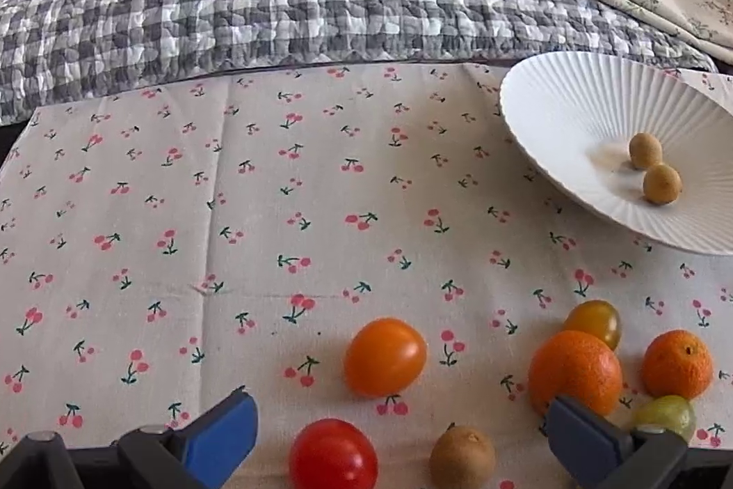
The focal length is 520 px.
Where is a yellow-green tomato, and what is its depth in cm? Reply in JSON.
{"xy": [596, 317], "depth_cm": 23.7}
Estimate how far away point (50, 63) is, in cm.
34.7
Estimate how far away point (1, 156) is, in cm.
35.1
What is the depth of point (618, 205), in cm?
29.9
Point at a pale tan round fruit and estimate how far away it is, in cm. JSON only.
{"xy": [461, 462], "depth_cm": 19.4}
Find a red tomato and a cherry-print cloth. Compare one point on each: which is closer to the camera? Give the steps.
Red tomato: pixel (333, 462), depth ≈ 18.0 cm
Cherry-print cloth: pixel (174, 245), depth ≈ 27.4 cm
Depths: 18.0 < 27.4
Closer: red tomato
